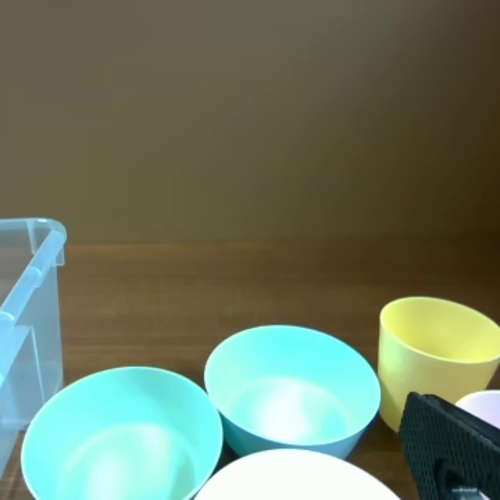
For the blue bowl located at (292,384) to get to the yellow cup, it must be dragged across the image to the right.
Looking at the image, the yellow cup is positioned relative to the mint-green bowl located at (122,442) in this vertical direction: up.
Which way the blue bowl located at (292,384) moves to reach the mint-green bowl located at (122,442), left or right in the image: left.
